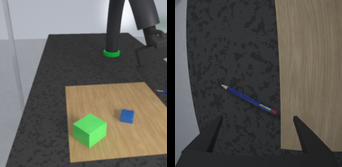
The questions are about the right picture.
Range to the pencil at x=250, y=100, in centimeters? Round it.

22 cm

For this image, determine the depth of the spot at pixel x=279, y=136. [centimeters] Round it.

23 cm

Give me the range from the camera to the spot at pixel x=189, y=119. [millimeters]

1600 mm

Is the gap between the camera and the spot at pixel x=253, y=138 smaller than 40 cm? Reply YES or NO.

YES

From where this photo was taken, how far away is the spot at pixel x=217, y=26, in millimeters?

222 mm

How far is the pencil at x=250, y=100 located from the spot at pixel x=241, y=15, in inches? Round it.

6 in

